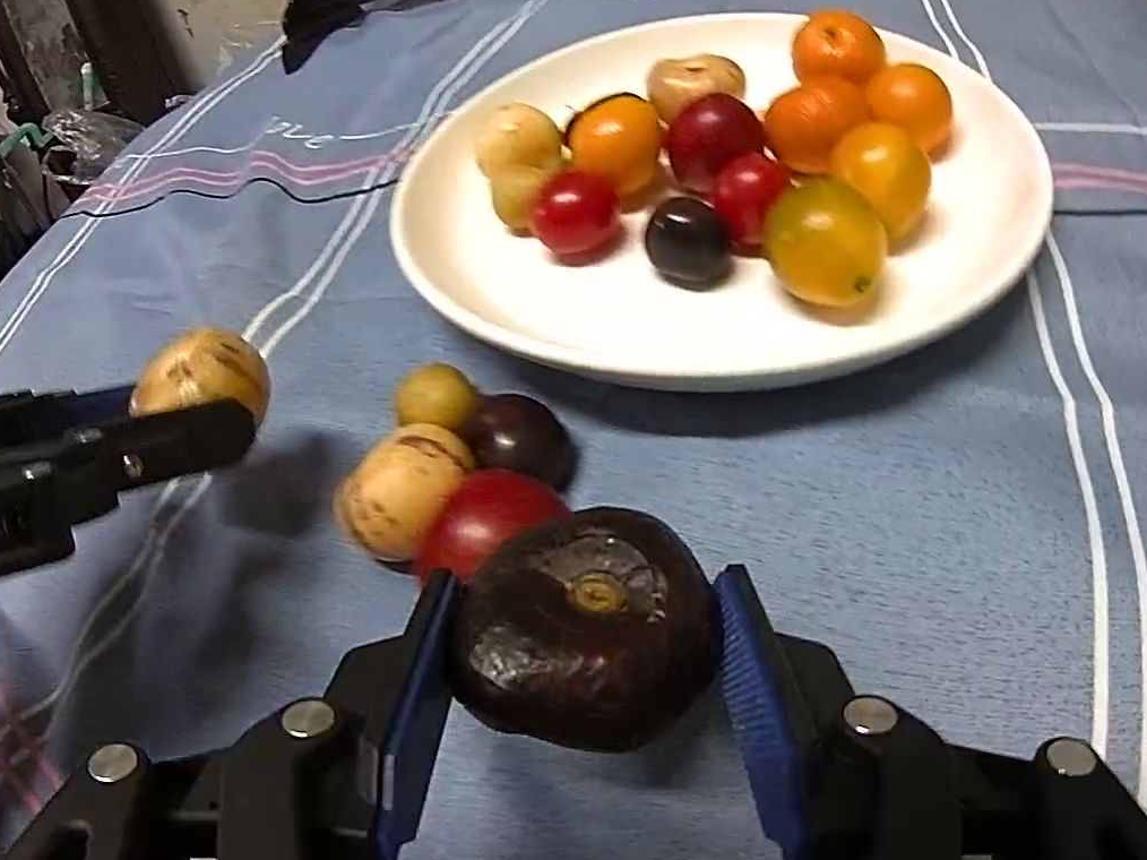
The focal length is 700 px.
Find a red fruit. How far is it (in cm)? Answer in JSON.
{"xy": [491, 505], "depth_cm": 15.6}
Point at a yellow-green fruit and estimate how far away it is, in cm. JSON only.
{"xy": [434, 392], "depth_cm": 20.7}
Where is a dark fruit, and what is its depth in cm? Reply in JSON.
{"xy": [586, 627], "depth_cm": 10.5}
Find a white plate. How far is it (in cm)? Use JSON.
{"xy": [604, 320], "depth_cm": 23.2}
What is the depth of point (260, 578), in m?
0.198
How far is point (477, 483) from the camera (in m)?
0.162
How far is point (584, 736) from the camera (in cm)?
10.2
